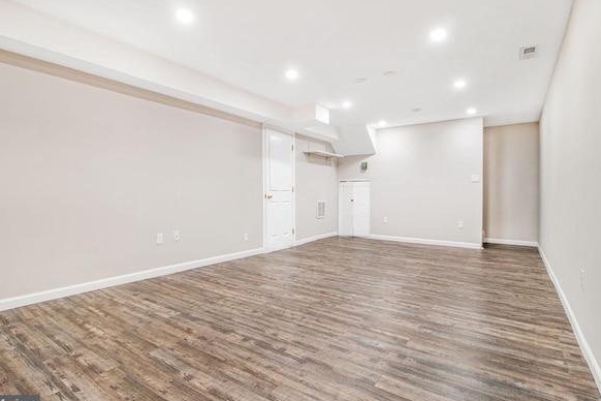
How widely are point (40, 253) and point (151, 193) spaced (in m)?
1.25

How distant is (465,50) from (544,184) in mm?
2869

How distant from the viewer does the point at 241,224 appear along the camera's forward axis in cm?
500

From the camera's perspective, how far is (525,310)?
2.77 metres

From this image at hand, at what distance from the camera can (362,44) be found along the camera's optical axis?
9.92ft

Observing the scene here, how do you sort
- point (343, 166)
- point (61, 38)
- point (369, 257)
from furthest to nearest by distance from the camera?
point (343, 166)
point (369, 257)
point (61, 38)

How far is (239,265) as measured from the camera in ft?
14.8

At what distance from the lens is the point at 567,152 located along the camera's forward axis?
2.66 m

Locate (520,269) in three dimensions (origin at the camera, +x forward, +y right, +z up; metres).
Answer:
(4.29, 3.14, -0.98)

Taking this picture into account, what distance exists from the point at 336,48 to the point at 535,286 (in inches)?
138

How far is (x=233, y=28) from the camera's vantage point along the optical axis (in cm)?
272

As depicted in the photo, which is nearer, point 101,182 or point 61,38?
point 61,38

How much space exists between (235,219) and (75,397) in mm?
3430

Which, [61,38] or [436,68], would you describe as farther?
[436,68]

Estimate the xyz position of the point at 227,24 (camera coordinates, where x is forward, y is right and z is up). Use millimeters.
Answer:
(2655, -652, 1575)

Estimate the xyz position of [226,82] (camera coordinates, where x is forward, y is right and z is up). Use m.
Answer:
(4.09, -1.02, 1.63)

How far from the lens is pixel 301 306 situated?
2851mm

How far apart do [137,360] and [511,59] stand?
4.47m

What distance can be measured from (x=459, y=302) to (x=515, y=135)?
16.1 feet

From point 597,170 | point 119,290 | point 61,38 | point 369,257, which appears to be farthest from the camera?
point 369,257

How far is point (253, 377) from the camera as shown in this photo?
1738 mm

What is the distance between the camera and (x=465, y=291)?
10.8 feet

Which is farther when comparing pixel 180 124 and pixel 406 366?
pixel 180 124
